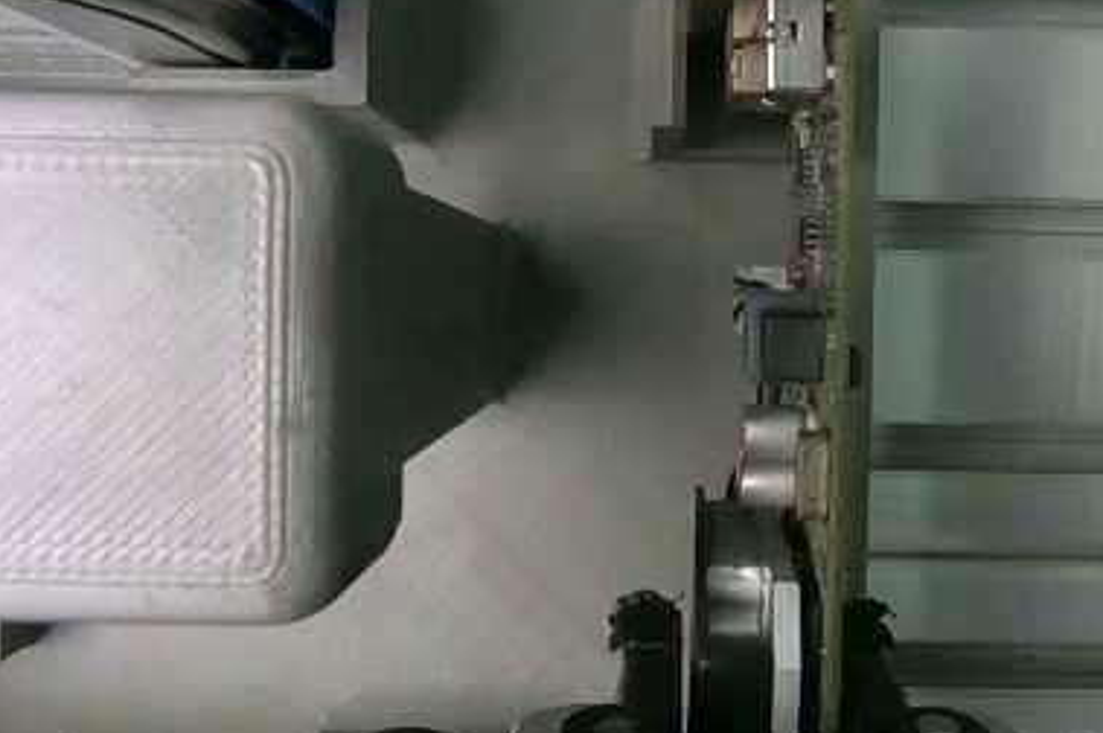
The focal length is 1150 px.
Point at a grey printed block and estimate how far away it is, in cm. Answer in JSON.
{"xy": [74, 347], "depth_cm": 5.8}
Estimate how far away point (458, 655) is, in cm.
20.0
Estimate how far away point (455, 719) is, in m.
0.200
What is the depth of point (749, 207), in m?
0.200
